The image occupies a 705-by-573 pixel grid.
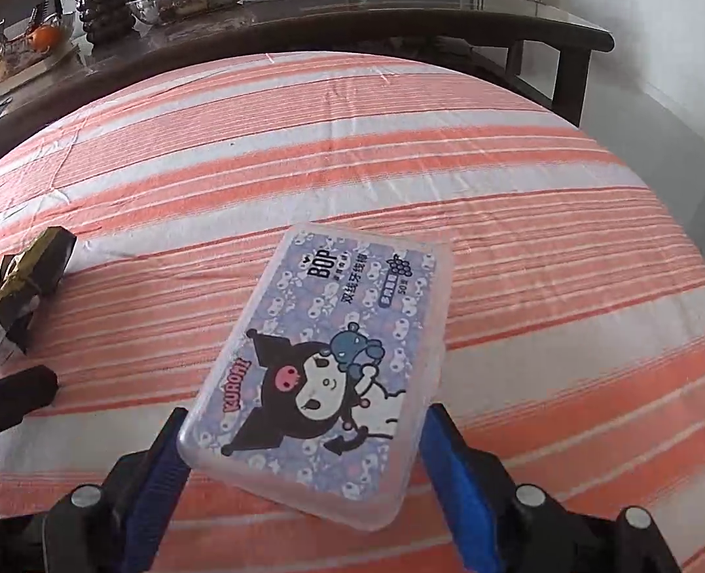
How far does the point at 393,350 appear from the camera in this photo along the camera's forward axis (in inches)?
4.12

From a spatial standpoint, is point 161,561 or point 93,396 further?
point 93,396

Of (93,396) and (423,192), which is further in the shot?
(423,192)

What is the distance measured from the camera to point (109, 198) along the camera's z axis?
0.723 feet

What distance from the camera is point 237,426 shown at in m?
0.09

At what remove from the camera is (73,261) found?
0.595 feet

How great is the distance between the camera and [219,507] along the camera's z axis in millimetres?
105

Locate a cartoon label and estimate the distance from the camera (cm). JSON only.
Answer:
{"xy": [325, 370], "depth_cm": 10.2}

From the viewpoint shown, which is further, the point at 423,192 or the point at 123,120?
the point at 123,120

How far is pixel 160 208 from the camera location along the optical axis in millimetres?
206

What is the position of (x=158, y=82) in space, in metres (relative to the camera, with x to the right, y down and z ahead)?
(-0.208, -0.234, 0.373)

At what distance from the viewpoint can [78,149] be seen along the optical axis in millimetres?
280

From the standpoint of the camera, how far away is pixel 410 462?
0.09m

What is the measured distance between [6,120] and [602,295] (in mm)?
631

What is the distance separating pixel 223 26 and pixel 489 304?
0.49 metres

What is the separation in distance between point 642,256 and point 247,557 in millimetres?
223

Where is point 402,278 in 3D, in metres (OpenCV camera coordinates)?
(0.015, -0.002, 0.118)

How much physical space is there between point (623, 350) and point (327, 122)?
0.23 meters

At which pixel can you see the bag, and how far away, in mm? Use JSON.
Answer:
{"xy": [18, 292], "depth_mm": 133}
